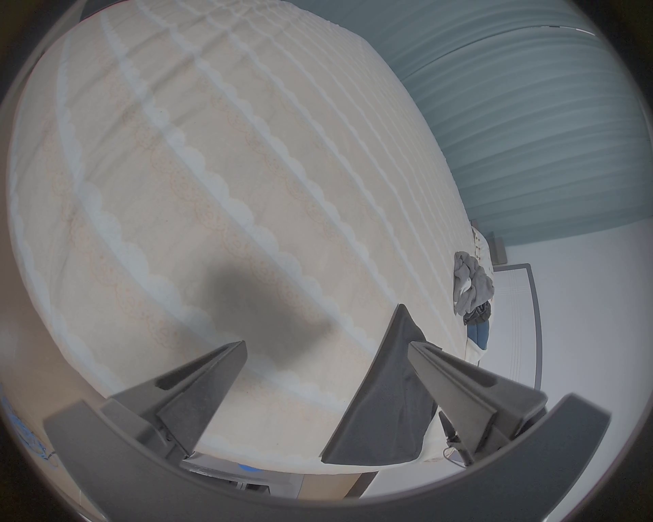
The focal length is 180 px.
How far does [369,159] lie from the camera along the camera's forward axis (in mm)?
251

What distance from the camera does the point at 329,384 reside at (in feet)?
0.507

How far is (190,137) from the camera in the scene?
9.9 cm

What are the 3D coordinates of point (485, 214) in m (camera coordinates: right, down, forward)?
(1.438, -0.425, 1.214)

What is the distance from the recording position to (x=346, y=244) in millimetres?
193

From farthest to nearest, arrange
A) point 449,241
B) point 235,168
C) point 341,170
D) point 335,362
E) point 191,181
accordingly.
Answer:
point 449,241, point 341,170, point 335,362, point 235,168, point 191,181

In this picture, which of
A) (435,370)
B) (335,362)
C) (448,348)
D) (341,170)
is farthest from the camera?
(448,348)

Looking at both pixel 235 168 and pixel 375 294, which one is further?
pixel 375 294

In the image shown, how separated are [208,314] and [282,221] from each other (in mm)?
93

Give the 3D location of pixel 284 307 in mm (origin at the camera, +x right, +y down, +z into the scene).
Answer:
(-34, 37, 138)

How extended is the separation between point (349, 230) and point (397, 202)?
14.8 cm

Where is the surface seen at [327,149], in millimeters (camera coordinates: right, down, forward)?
(2, -137, 194)

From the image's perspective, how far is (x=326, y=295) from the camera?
0.167 meters

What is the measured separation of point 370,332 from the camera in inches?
7.97

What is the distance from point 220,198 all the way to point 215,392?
0.122 m

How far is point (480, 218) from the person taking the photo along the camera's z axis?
4.179ft

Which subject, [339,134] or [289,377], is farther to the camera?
[339,134]

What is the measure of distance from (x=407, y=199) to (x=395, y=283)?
181 mm

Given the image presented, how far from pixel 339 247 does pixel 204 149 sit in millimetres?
154

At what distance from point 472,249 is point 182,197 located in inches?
52.18

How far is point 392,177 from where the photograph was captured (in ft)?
0.955

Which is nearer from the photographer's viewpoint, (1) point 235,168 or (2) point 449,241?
(1) point 235,168

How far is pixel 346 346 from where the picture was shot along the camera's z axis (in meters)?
0.174
